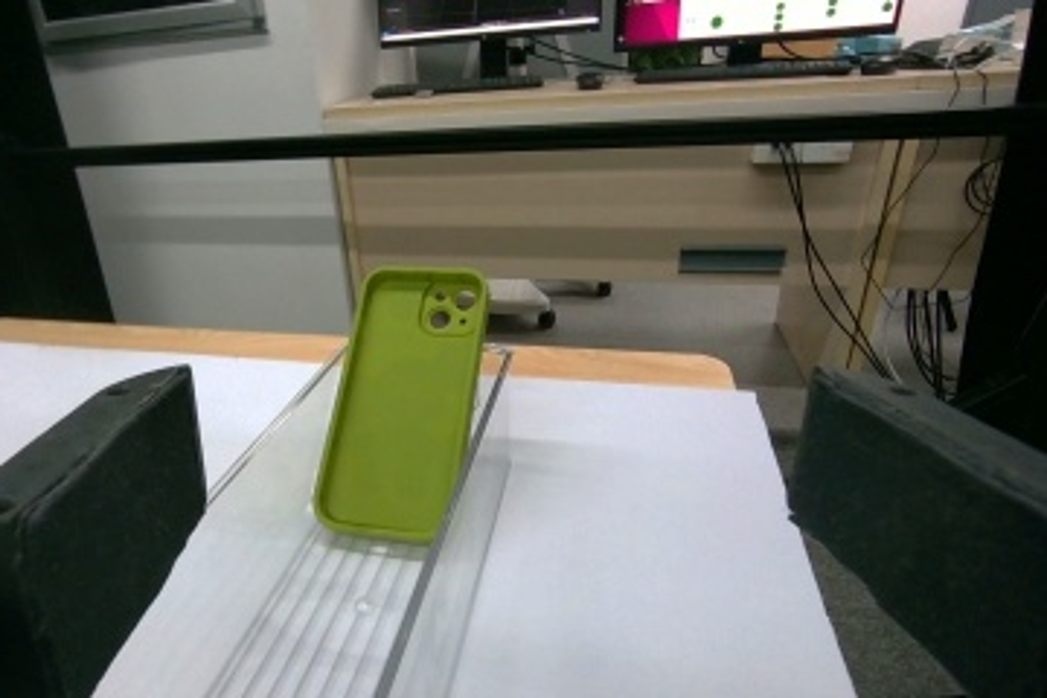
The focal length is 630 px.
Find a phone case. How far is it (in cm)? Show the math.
Pixel: (405, 394)
Edges: (375, 536), (435, 270)
Size in pixels = √((435 − 375)² + (536 − 270)²) = 273 px
Actual size ≈ 15.3 cm
Distance = focal length × actual size / size in pixels = 630 × 15.3 / 273 = 35.3 cm
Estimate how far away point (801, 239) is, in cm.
133.3
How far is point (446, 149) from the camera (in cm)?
112.9
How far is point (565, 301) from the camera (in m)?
2.286
